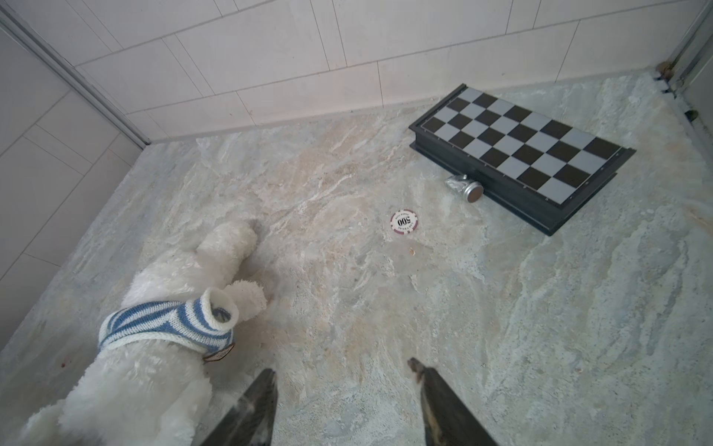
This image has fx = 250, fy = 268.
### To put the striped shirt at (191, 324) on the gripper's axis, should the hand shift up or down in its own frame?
Down.

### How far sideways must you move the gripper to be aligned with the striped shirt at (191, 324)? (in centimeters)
14.5 cm left.

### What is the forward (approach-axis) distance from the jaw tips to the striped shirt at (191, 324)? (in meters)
Approximately 0.123 m.

